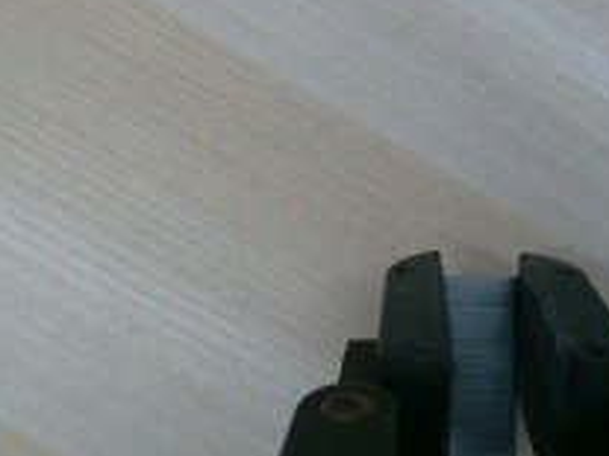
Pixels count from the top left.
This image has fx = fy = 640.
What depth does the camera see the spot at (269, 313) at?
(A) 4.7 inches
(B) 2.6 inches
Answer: (A) 4.7 inches
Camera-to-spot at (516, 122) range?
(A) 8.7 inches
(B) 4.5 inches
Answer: (B) 4.5 inches
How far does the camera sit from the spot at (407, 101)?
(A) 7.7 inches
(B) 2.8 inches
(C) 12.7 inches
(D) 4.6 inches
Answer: (D) 4.6 inches
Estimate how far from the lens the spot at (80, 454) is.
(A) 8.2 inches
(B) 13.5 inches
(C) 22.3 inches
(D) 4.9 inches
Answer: (D) 4.9 inches
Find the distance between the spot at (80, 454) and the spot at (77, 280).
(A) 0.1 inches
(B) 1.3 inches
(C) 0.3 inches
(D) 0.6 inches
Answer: (B) 1.3 inches
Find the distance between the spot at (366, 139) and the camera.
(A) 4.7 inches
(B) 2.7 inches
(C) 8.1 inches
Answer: (A) 4.7 inches
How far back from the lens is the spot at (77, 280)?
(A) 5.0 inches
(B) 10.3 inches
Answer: (A) 5.0 inches
